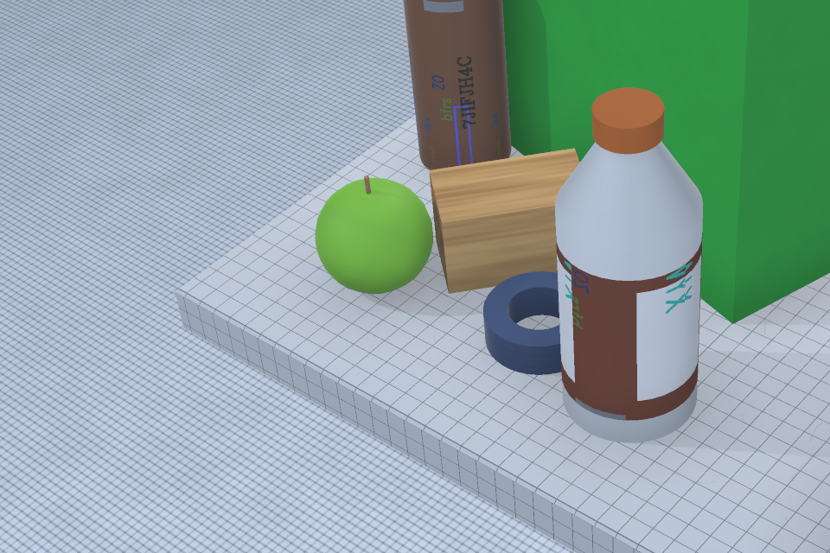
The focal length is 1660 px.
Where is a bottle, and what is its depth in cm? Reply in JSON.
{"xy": [628, 276], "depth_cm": 71.0}
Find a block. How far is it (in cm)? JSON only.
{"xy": [498, 217], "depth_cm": 84.0}
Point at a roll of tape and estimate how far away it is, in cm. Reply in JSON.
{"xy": [516, 338], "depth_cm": 80.9}
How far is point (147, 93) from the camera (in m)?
2.301
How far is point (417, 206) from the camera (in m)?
0.851
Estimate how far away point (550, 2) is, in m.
0.858
